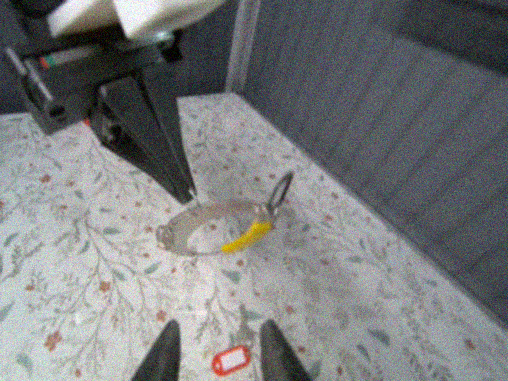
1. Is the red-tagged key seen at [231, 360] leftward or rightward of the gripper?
Confirmed: right.
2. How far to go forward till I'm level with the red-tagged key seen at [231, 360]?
Looks like 10.8 centimeters.
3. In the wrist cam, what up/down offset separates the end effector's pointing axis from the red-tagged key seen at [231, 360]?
Nudge it 20.3 centimeters down.
